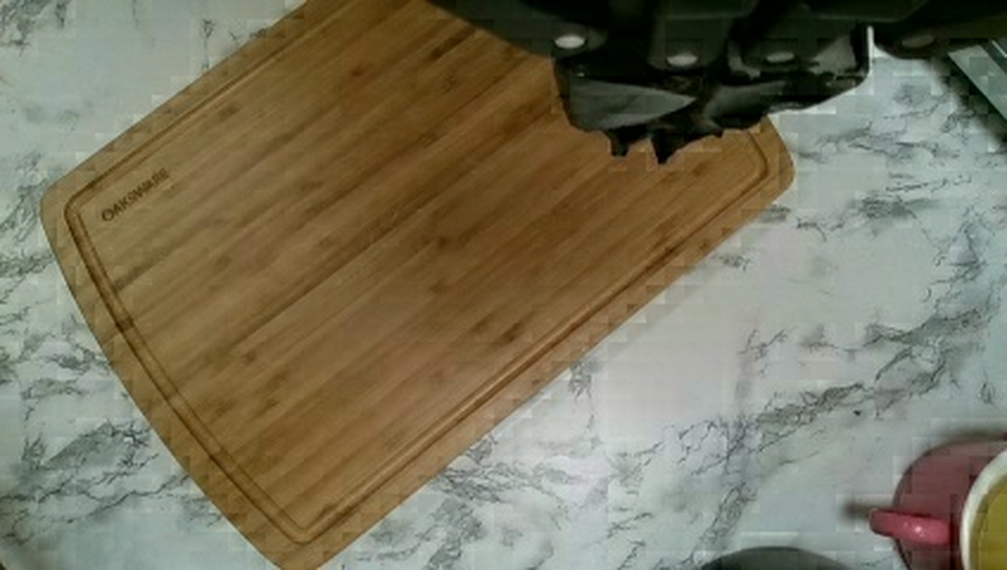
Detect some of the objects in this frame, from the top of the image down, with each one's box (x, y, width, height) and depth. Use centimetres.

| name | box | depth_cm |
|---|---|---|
| wooden cutting board | [43, 0, 748, 568] | 45.4 |
| red mug | [869, 439, 138, 131] | 40.0 |

